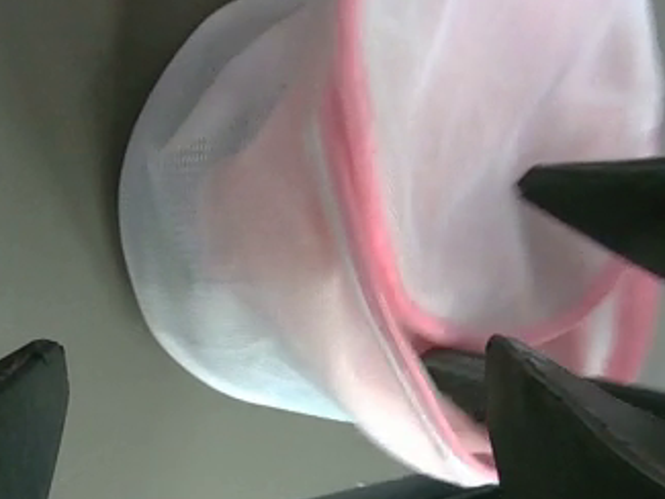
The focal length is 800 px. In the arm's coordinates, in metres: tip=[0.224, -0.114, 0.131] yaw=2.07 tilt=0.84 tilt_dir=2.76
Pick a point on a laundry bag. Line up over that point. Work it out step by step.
Laundry bag: pixel (326, 225)
Where the gripper would land: (10, 205)
Gap right in the picture ~ 0.040 m
Gap up in the picture ~ 0.009 m (as if seen from straight overhead; perspective puts the point's pixel below the landing spot)
Picture right, in the arm's axes = (cos(yaw), sin(yaw)) = (cos(2.07), sin(2.07)) = (-0.479, 0.878)
Picture up, in the arm's axes = (-sin(yaw), cos(yaw)) = (-0.878, -0.479)
Move = gap right * picture right + gap up * picture up = 0.040 * (-0.479, 0.878) + 0.009 * (-0.878, -0.479) = (-0.027, 0.031) m
Target = tip + move = (0.224, -0.114) + (-0.027, 0.031) = (0.197, -0.083) m
Distance to move = sqrt((-0.027)**2 + 0.031**2) = 0.041 m
Already lined up (within 0.02 m)? 0.041 >= 0.02, so no
